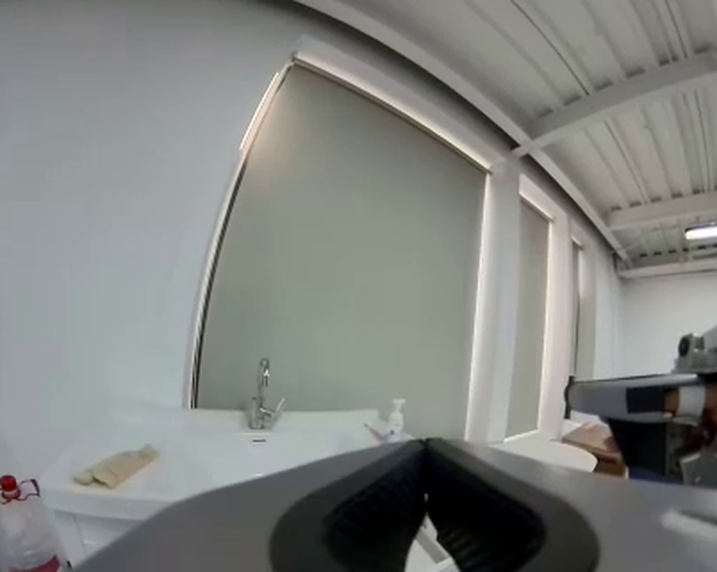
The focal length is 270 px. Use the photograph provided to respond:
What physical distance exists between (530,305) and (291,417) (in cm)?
203.3

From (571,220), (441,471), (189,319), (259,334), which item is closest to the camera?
(441,471)

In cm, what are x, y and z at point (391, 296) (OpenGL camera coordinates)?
(16.9, -5.4, -138.5)

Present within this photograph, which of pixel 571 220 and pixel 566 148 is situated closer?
pixel 566 148

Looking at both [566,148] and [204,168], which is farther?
[566,148]

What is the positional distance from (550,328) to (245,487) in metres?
2.734

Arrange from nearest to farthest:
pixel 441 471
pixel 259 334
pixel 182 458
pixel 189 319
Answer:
pixel 441 471, pixel 182 458, pixel 189 319, pixel 259 334

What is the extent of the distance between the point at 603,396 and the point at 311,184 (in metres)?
1.333

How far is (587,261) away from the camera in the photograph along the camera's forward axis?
8.309ft

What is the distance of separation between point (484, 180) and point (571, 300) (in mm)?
1425

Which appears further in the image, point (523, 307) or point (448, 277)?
point (523, 307)

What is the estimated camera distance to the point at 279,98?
125.4cm

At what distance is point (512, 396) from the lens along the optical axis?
1.763m

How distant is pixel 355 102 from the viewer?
1.441 meters

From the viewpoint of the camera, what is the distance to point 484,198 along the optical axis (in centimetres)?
184.5

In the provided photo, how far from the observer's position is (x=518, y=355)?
1832mm

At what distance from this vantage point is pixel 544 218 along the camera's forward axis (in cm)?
226.7

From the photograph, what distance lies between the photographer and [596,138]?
59.88 inches

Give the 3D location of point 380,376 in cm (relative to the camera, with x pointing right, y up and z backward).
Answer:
(10.3, -45.4, -129.5)

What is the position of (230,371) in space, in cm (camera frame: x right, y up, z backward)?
(-51.3, -32.6, -101.9)

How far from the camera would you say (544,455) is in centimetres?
119.2

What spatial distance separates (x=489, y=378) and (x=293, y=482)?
1738 mm

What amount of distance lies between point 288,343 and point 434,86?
1742 mm
